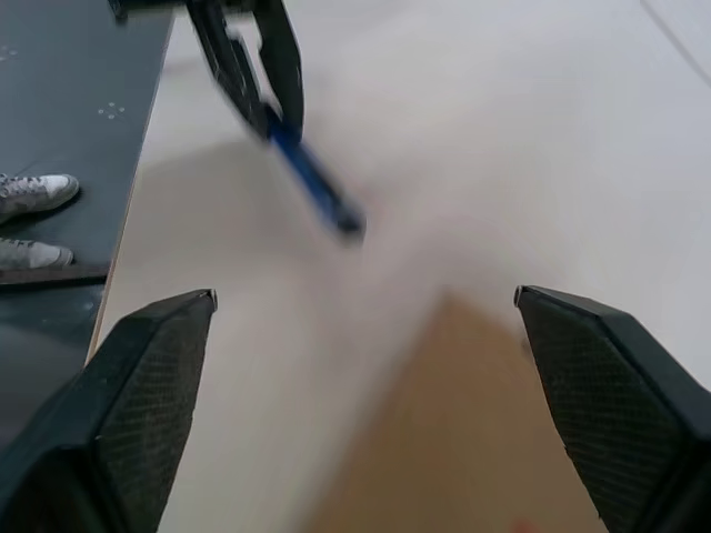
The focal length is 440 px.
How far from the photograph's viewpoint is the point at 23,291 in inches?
33.60

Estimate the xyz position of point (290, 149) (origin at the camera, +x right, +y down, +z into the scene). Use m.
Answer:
(-0.028, -0.054, 0.202)

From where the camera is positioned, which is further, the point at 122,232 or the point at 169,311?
the point at 122,232

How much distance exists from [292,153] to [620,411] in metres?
0.17

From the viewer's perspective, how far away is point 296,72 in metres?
0.20

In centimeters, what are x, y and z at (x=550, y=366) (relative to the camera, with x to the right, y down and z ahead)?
(4.0, 2.0, 8.7)

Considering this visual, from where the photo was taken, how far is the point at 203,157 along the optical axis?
23.0cm

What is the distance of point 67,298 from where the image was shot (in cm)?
85.4

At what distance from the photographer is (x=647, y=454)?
60 millimetres

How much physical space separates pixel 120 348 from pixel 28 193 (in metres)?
1.04

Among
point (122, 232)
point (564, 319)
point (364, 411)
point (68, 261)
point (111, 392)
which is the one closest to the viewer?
point (111, 392)

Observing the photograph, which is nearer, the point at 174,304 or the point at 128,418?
the point at 128,418

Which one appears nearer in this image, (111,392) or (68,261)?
(111,392)

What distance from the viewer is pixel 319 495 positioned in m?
0.14

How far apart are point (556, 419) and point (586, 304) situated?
23 millimetres

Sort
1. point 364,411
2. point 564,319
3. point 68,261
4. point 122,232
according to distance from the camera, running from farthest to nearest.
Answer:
point 68,261, point 122,232, point 364,411, point 564,319

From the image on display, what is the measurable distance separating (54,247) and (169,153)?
810 millimetres

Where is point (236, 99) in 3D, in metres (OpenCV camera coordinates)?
(-0.051, -0.074, 0.193)

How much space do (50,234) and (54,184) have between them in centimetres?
10.4

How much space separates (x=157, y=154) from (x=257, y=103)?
0.07 meters

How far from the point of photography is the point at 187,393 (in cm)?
8.3

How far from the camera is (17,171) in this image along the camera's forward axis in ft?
3.03

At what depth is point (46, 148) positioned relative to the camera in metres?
0.94
